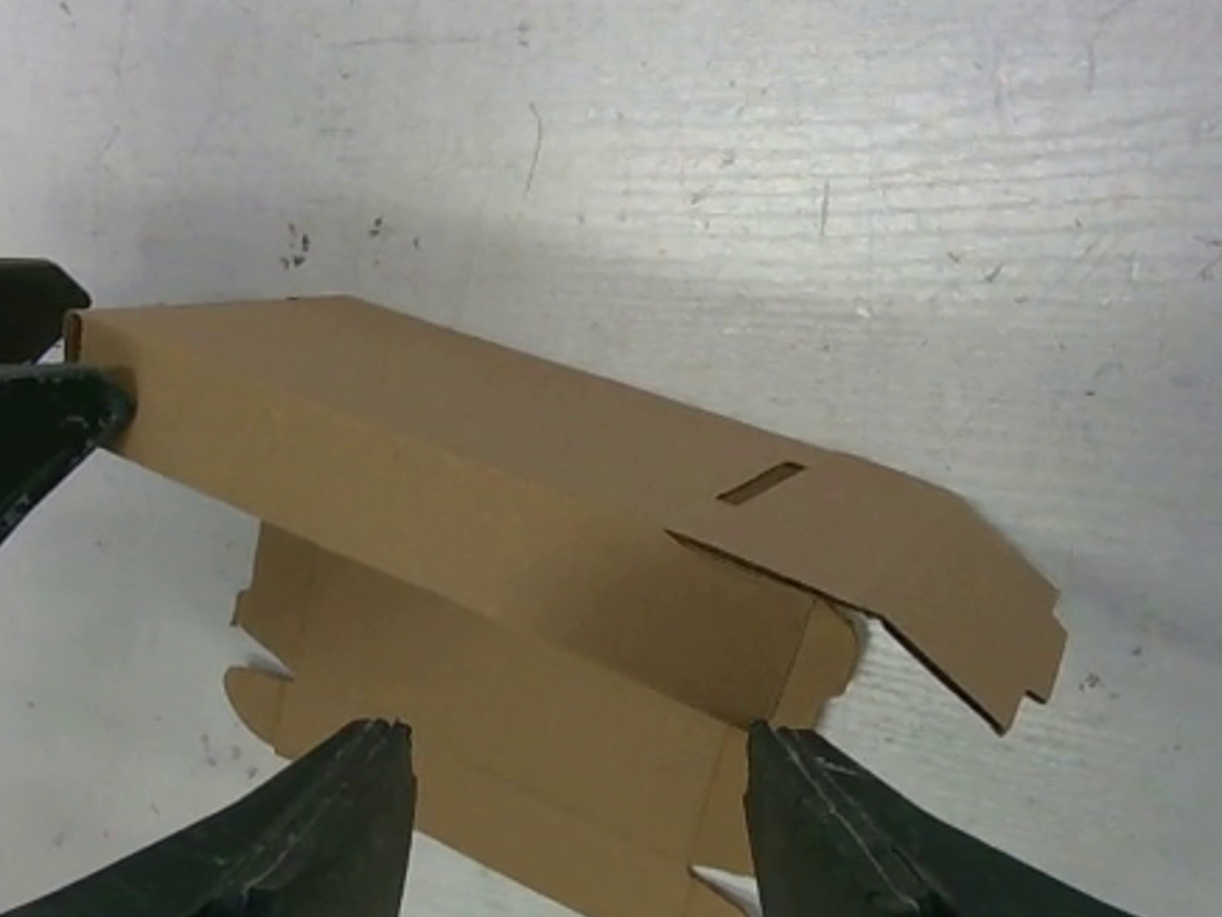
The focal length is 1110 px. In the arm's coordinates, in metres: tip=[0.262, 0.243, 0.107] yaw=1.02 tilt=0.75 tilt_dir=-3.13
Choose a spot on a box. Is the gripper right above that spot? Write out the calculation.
Box: pixel (542, 562)
Going straight down, the gripper lands at: (613, 651)
Gap right in the image ≈ -0.013 m
Gap up in the image ≈ 0.011 m
Image right, in the arm's axes = (cos(yaw), sin(yaw)) = (cos(1.02), sin(1.02)) = (0.523, 0.852)
Image up, in the arm's axes = (-sin(yaw), cos(yaw)) = (-0.852, 0.523)
Move = gap right × image right + gap up × image up = -0.013 × (0.523, 0.852) + 0.011 × (-0.852, 0.523) = (-0.016, -0.005) m
Target = tip + move = (0.262, 0.243) + (-0.016, -0.005) = (0.246, 0.238) m
Distance to move = √((-0.016)² + (-0.005)²) = 0.017 m
Lined up (within 0.02 m)? 0.017 < 0.02, so yes
